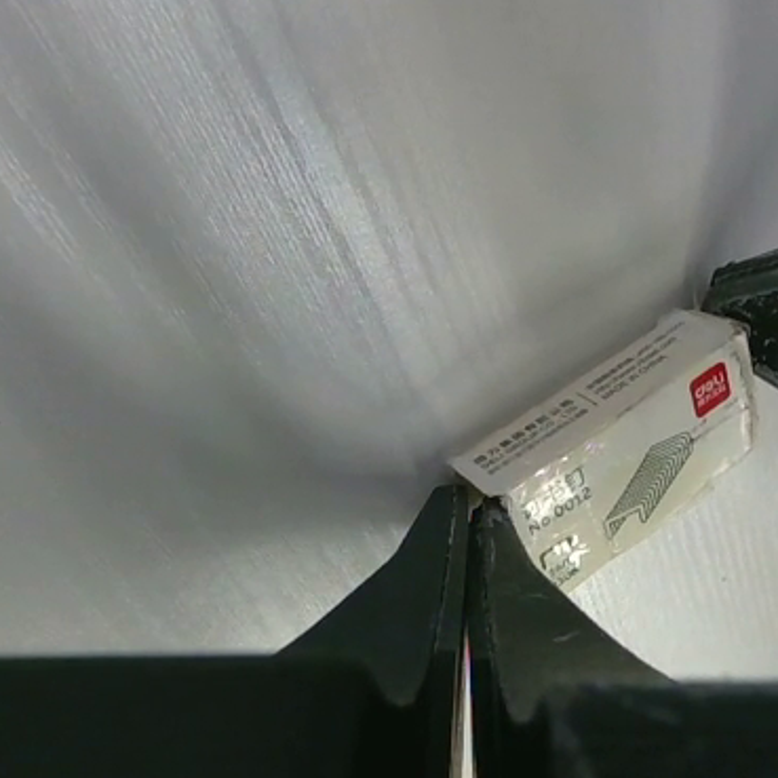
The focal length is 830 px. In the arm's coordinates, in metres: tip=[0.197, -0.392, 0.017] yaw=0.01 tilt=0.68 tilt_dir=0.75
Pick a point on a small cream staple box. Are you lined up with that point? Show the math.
Small cream staple box: at (625, 445)
Spot straight below the gripper: (455, 507)
Offset right in the picture ≈ 0.023 m
Offset up in the picture ≈ 0.015 m
Picture right, in the arm's axes = (cos(yaw), sin(yaw)) = (cos(0.01), sin(0.01)) = (1.000, 0.010)
Picture up, in the arm's axes = (-sin(yaw), cos(yaw)) = (-0.010, 1.000)
Move = offset right × picture right + offset up × picture up = 0.023 × (1.000, 0.010) + 0.015 × (-0.010, 1.000) = (0.023, 0.015) m
Goal = tip + move = (0.197, -0.392) + (0.023, 0.015) = (0.220, -0.377) m
Length of the move = √(0.023² + 0.015²) = 0.027 m
Lined up (within 0.02 m)? 0.027 ≥ 0.02, so no
